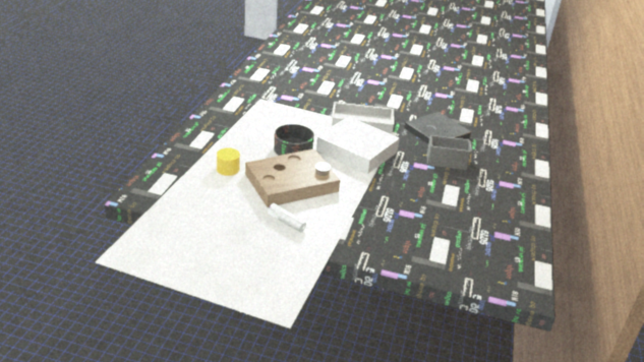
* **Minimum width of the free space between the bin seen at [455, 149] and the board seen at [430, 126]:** 16mm
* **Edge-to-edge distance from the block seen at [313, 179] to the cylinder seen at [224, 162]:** 11mm
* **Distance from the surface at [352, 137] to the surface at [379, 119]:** 147mm
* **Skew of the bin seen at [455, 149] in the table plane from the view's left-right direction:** 6°
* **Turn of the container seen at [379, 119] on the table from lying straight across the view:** 5°
